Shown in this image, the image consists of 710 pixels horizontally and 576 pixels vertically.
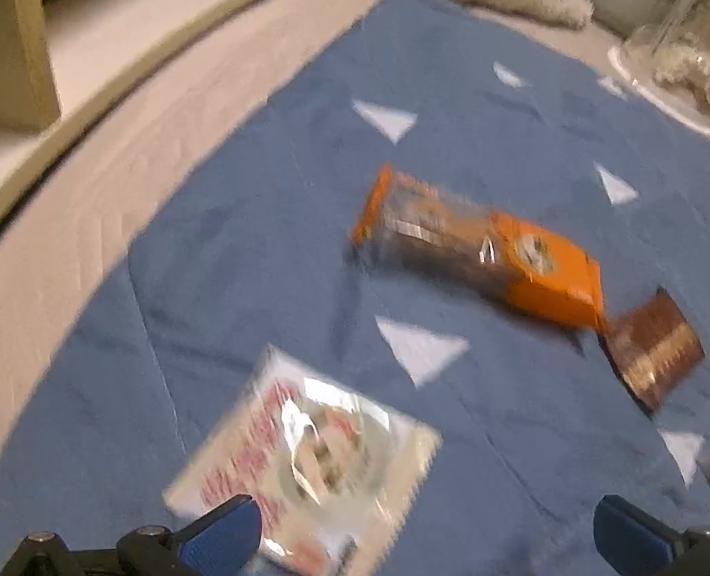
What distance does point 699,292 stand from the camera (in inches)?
12.22

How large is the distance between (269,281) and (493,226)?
0.11 meters

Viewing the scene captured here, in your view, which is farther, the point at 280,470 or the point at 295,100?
the point at 295,100

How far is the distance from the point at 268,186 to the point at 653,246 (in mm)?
267

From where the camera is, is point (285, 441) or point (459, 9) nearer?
point (285, 441)

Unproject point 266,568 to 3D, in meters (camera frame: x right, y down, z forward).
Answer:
(-0.032, 0.089, 0.144)

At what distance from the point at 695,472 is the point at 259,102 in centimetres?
34.4

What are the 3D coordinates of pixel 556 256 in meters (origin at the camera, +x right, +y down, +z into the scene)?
(0.101, -0.019, 0.244)

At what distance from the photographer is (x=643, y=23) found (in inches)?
25.01

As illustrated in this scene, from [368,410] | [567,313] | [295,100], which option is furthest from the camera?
[295,100]

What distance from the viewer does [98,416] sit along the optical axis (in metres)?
0.17

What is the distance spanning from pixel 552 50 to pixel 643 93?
18.8cm

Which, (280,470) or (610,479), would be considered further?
(610,479)

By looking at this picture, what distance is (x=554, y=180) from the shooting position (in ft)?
1.07

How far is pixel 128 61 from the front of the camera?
0.29m

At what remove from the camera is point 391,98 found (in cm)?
33.2

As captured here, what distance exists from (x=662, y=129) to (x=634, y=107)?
0.123 ft

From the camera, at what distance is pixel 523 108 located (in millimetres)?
374

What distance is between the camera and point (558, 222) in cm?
30.0

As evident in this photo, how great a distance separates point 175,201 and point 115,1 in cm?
27.6

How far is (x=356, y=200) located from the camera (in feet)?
0.86

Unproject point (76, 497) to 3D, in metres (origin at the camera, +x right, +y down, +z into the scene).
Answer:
(-0.100, 0.066, 0.146)

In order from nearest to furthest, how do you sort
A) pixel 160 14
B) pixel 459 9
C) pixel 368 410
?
pixel 368 410
pixel 160 14
pixel 459 9
